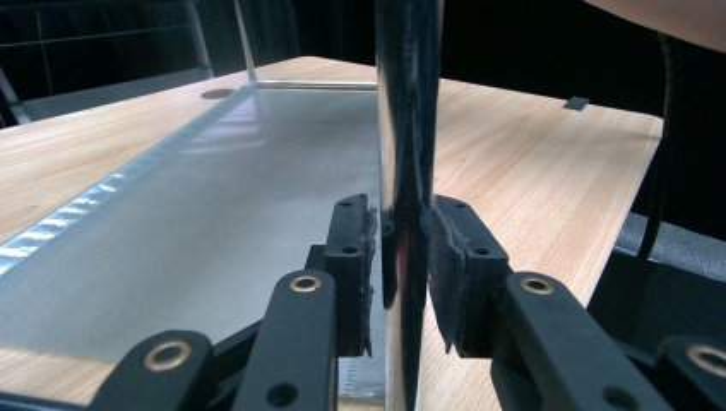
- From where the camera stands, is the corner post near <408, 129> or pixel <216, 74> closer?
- The corner post near <408, 129>
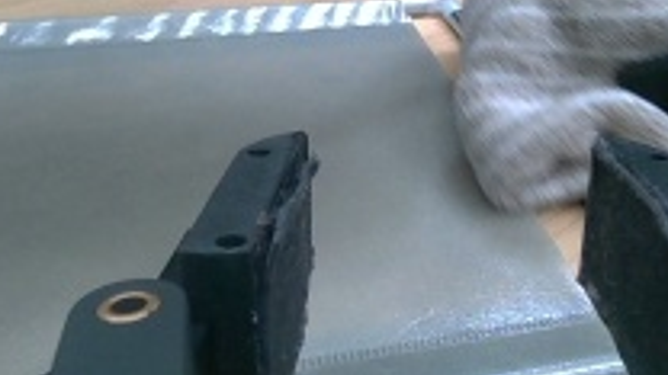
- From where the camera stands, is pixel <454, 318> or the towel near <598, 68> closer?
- Pixel <454, 318>
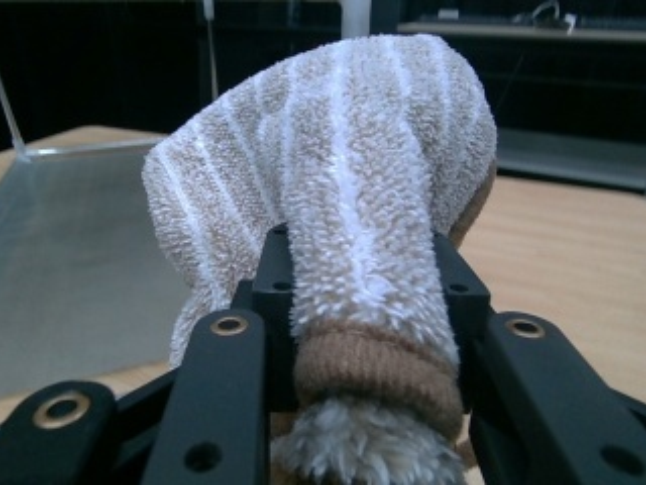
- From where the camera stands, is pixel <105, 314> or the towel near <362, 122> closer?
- The towel near <362, 122>
